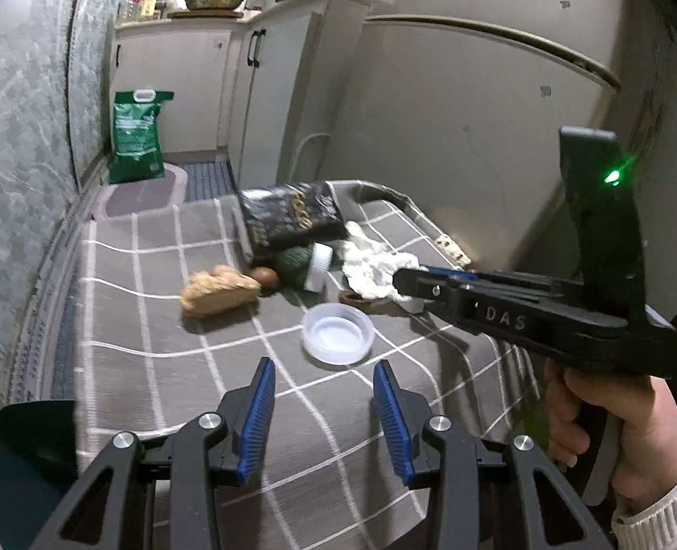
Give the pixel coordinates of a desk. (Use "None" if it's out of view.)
(143, 338)
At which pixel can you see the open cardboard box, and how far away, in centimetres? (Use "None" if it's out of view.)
None
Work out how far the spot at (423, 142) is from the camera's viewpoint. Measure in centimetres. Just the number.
29.9
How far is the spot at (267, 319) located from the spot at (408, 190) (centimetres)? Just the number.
24.2
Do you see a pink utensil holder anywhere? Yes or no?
no
